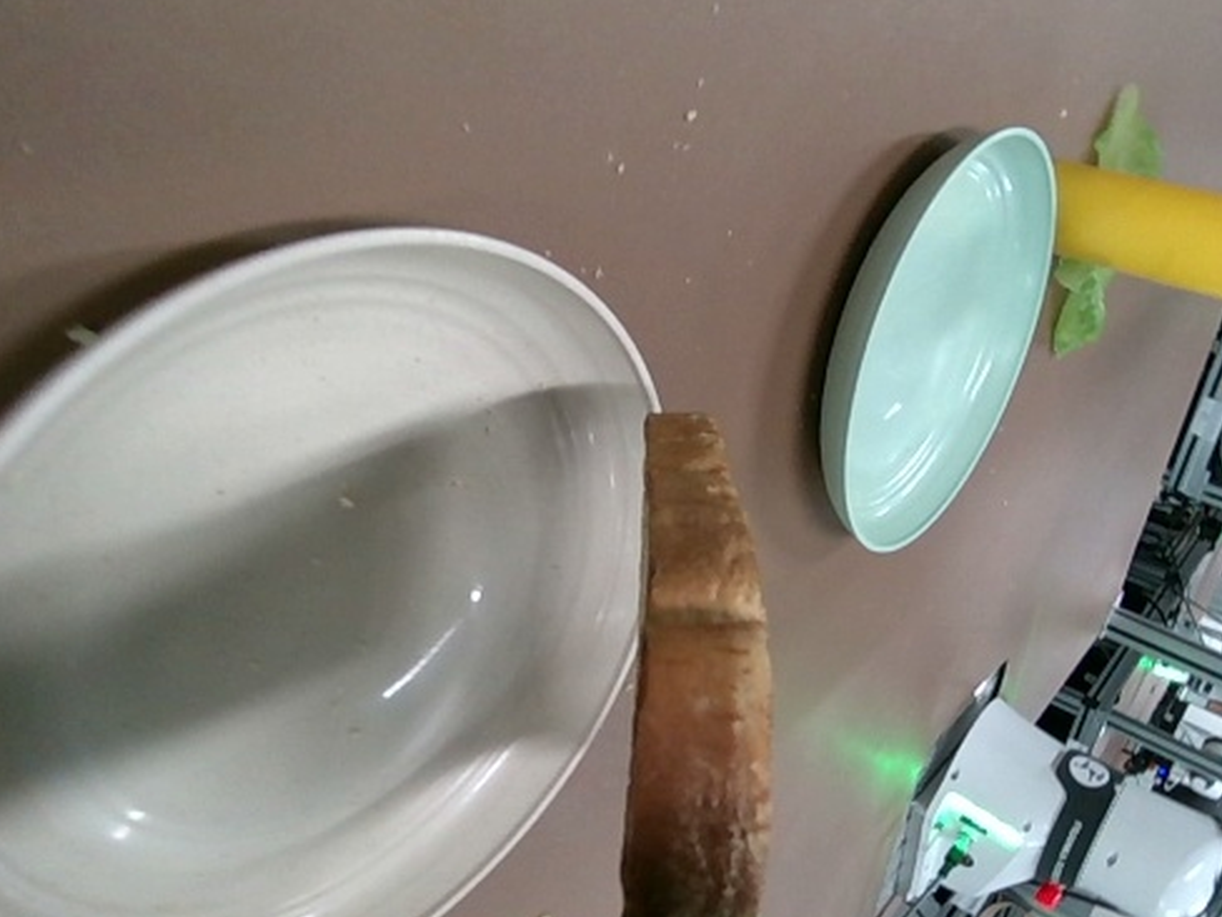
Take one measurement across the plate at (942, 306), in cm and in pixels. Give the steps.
Actual span ≈ 19.3 cm
Edges: (854, 534), (1016, 129)
Span in the image = √((1016 - 854)² + (534 - 129)²) = 436 px
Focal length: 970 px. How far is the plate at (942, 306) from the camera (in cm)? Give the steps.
Distance = focal length × actual span / span in the image = 970 × 19.3 / 436 = 42.9 cm
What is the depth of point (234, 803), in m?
0.23
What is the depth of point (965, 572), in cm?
73.0
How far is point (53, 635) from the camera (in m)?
0.18
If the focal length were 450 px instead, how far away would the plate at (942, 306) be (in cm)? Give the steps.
Distance = focal length × actual span / span in the image = 450 × 19.3 / 436 = 19.9 cm
